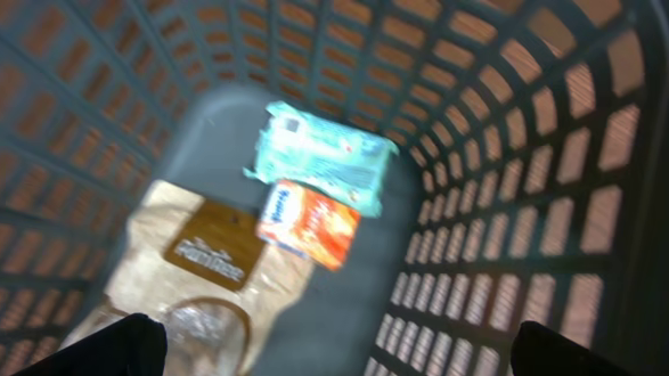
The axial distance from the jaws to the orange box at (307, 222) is 197mm.
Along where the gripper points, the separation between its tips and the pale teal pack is 239mm.
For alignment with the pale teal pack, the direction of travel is left.
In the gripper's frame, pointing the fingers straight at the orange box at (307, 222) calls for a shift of 23mm left and 75mm down.
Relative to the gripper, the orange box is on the left.
